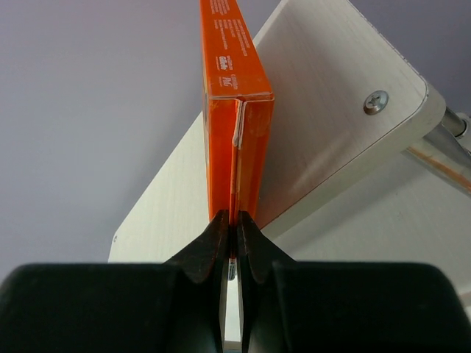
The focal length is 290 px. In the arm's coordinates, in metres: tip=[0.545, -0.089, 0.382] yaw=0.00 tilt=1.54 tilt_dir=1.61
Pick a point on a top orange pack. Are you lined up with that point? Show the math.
Top orange pack: at (238, 109)
Where the gripper would land if lowered straight down: (228, 211)
Error right in the image ≈ 0.049 m
Error up in the image ≈ 0.012 m
Image right, in the arm's axes = (cos(yaw), sin(yaw)) = (cos(0.00), sin(0.00)) = (1.000, 0.000)
Image up, in the arm's axes = (-sin(yaw), cos(yaw)) = (0.000, 1.000)
Move = error right * image right + error up * image up = 0.049 * (1.000, 0.000) + 0.012 * (0.000, 1.000) = (0.049, 0.012) m
New position = tip + move = (0.545, -0.089) + (0.049, 0.012) = (0.594, -0.077) m
Distance to move = sqrt(0.049^2 + 0.012^2) = 0.050 m
Lined up (within 0.02 m)? 0.050 >= 0.02, so no
